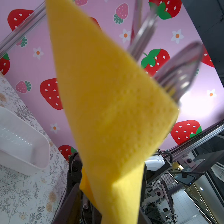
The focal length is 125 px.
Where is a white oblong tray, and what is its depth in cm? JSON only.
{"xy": [10, 139], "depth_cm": 46.0}
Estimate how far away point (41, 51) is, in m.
0.684
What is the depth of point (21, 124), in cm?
47.9
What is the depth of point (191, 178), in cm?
54.3
